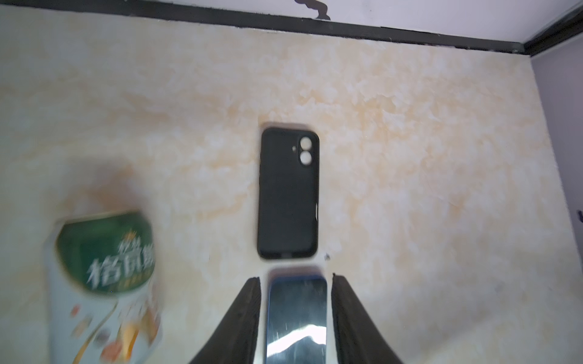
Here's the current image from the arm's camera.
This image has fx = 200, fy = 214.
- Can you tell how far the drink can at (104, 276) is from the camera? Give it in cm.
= 14.6
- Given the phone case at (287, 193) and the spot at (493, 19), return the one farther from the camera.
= spot at (493, 19)
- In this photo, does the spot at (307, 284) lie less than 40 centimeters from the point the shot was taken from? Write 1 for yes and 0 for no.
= 1
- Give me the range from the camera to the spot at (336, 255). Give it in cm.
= 27.0
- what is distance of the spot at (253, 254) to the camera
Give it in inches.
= 9.4
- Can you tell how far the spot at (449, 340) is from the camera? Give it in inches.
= 12.0
